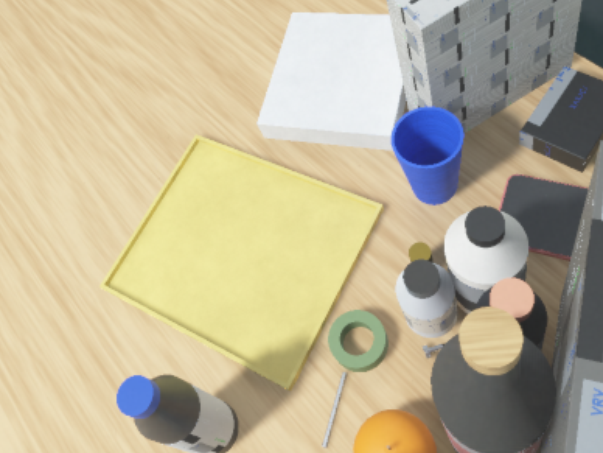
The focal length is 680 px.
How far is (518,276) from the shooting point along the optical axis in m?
0.563

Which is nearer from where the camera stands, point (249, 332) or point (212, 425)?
point (212, 425)

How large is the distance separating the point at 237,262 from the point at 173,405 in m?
0.215

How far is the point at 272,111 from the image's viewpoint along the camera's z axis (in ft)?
2.500

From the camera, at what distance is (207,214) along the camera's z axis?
0.763 metres

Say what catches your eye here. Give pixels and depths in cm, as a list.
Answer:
- box [336,81]: 75.7 cm
- bottle [484,252]: 54.1 cm
- tray [244,257]: 72.9 cm

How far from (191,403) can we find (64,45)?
23.54 inches

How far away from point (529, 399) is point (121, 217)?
0.528m

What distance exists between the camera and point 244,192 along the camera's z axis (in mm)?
762

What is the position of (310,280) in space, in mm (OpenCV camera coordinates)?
(8, 55, 701)

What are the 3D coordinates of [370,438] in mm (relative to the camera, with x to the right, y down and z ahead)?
(56, 171, 571)

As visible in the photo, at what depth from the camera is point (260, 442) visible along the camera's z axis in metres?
0.652

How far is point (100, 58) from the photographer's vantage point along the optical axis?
0.908 metres

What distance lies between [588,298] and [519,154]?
0.376 m

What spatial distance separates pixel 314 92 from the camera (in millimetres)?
758

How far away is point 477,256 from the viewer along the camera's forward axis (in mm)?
545
